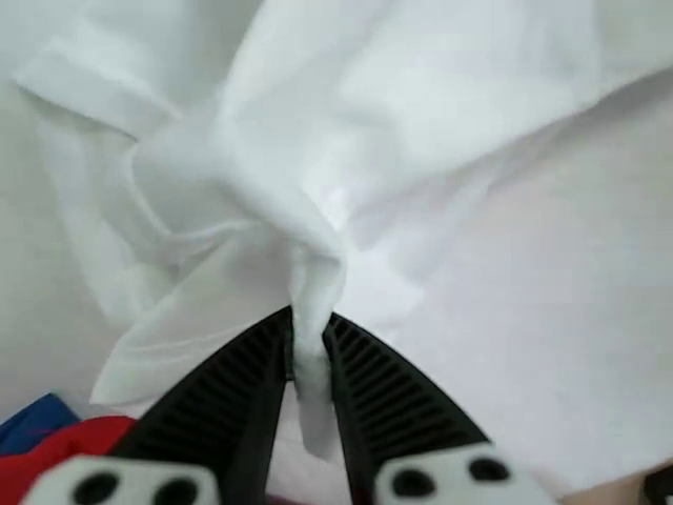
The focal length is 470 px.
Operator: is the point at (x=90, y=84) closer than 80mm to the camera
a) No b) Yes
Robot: a
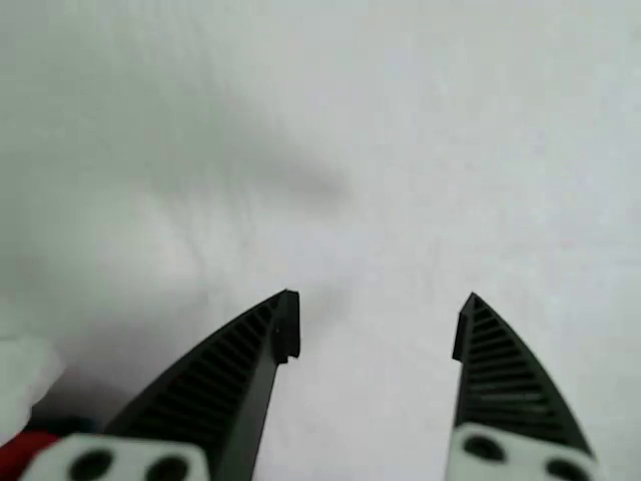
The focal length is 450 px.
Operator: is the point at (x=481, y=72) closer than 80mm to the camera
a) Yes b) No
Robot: b
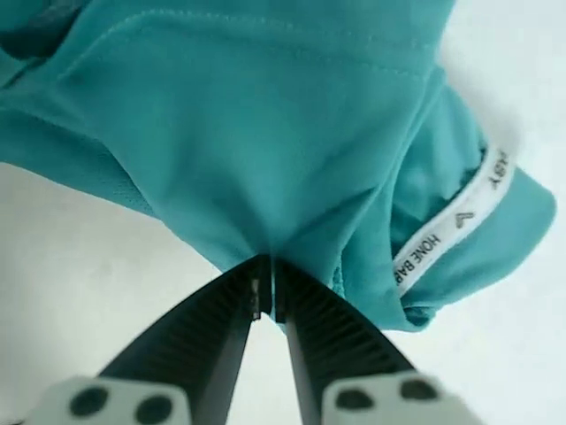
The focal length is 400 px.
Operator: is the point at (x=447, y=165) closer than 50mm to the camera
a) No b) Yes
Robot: a
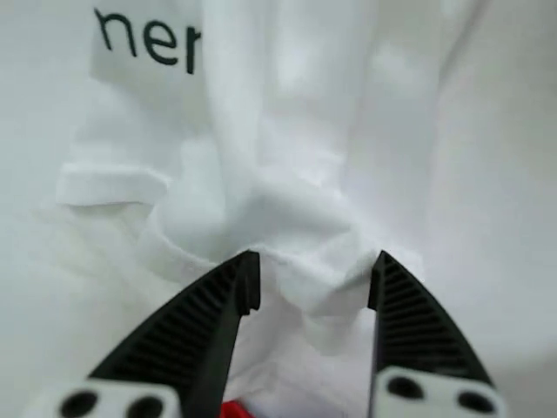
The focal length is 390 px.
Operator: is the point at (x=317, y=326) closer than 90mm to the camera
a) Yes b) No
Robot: b
